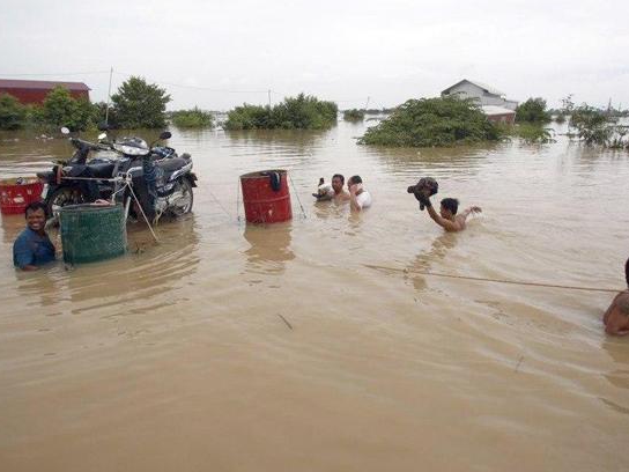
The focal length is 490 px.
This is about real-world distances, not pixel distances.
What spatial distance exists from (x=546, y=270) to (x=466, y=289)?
120cm

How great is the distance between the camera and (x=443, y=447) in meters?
2.41

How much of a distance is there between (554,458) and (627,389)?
3.13ft

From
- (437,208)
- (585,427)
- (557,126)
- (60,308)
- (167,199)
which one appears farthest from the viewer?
(557,126)

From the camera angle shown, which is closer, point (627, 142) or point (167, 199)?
point (167, 199)

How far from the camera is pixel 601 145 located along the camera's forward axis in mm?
22683

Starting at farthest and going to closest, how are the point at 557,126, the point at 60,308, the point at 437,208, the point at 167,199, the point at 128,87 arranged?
the point at 557,126 → the point at 128,87 → the point at 437,208 → the point at 167,199 → the point at 60,308

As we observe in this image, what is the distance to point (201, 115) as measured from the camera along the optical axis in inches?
1853

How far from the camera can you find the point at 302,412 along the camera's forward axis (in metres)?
2.74

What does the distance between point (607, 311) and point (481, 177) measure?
9.52 metres

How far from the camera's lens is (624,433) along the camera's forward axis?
2.46m

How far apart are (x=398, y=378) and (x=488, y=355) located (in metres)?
0.72

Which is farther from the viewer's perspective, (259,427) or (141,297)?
(141,297)

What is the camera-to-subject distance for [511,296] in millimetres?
4367

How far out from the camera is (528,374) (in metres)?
3.04

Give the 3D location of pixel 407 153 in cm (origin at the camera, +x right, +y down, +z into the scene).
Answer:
(390, -345, 1994)

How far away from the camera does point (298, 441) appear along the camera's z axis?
2.50 m

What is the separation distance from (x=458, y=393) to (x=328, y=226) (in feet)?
15.2

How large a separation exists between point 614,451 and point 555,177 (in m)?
11.7

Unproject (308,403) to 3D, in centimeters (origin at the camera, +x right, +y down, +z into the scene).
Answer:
(-3, 95, 282)

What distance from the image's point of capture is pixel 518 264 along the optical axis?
17.5ft

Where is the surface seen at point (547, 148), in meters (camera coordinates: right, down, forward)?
(11.11, -4.16, 22.36)

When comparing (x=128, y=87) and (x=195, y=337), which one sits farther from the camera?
(x=128, y=87)
